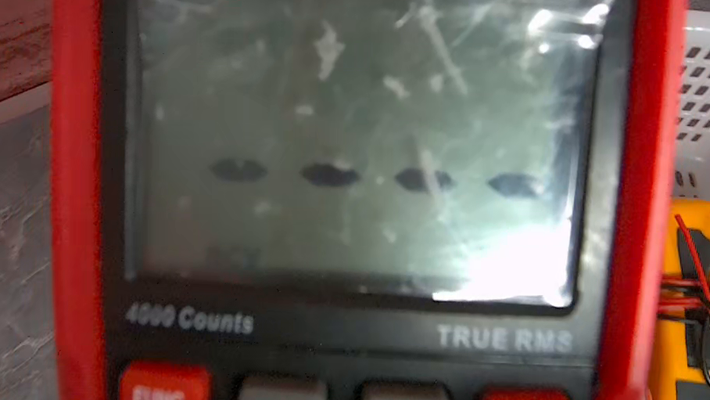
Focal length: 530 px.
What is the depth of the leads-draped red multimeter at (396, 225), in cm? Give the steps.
True span ≈ 7.4 cm
Edge pixels: (54, 211), (664, 237)
Span in the image = √((664 − 54)² + (237 − 211)²) = 611 px
Distance = focal length × true span / span in the image = 530 × 7.4 / 611 = 6.4 cm
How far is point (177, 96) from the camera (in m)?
0.065
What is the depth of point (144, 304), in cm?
6.6
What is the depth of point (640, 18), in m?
0.063
